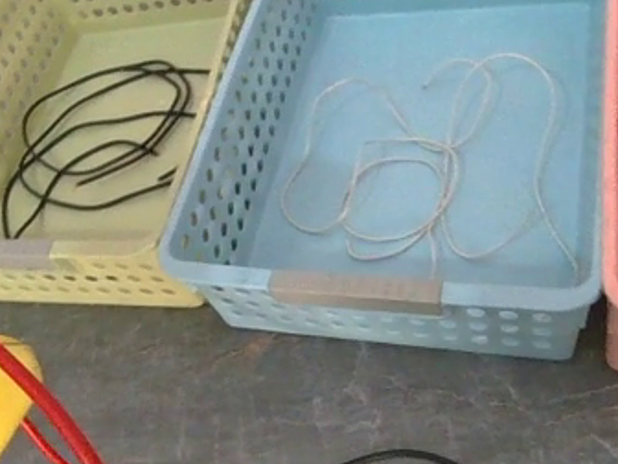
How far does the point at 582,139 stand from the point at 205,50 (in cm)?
29.6

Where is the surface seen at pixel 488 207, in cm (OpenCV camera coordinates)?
(10.4, -1.4, 42.2)

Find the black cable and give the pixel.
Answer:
[409,455]

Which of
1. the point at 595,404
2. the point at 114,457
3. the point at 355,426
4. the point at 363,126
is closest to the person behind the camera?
the point at 595,404

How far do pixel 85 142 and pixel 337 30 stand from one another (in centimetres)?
20.8

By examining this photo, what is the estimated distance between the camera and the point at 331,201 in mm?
454

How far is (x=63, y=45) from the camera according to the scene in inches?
24.04

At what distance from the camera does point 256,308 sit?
0.385 meters

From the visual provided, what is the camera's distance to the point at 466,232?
0.416 metres

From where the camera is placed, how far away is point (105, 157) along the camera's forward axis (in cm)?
53.3

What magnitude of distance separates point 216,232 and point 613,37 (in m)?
0.230

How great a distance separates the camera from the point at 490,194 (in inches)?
16.82

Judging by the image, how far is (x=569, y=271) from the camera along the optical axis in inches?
15.16

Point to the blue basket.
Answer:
(492,321)

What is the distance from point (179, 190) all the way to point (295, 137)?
0.430 feet

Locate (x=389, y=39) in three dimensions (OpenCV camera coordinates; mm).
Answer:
(57, -138, 525)

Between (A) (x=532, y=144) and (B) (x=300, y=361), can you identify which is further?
(A) (x=532, y=144)

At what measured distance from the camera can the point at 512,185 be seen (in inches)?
16.80

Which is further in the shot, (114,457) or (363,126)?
(363,126)
